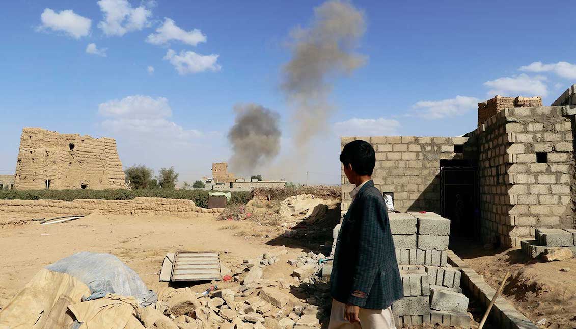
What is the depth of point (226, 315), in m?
4.930
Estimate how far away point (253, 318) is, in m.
4.762
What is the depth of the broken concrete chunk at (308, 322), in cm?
464.8
